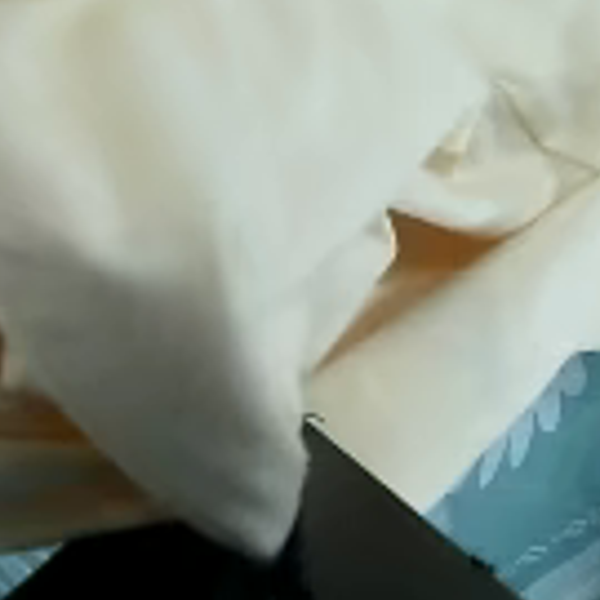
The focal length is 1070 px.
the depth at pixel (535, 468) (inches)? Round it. 15 inches
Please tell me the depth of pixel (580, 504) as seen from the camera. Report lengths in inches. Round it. 17 inches
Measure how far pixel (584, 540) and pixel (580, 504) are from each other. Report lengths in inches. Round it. 1 inch
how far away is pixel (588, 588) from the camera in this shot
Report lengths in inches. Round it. 19 inches
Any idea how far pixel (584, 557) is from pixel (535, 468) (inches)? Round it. 4 inches
